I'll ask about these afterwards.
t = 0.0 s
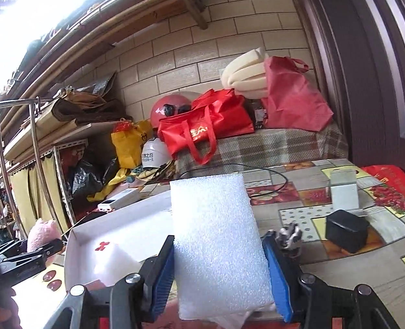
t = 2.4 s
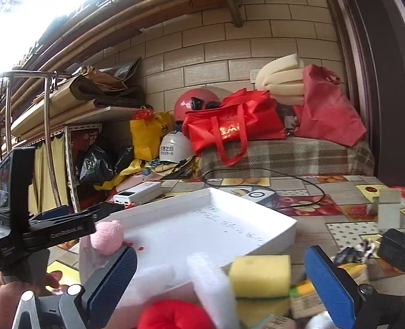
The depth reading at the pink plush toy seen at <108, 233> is 0.285 m.
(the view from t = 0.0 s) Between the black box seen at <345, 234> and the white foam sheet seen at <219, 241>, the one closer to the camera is the white foam sheet.
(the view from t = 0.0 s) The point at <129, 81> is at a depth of 1.227 m.
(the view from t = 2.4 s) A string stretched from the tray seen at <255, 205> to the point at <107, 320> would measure 0.322 m.
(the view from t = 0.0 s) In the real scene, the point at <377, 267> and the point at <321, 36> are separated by 0.934 m, point to point.
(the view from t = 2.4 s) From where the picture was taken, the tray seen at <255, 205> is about 0.349 m away.
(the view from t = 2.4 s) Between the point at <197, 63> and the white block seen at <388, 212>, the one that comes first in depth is the white block seen at <388, 212>.
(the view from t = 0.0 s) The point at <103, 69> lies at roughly 1.261 m from the camera.
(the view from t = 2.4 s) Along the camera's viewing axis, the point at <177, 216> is 0.419 m out.
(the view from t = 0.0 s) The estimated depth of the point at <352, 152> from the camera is 0.633 m.
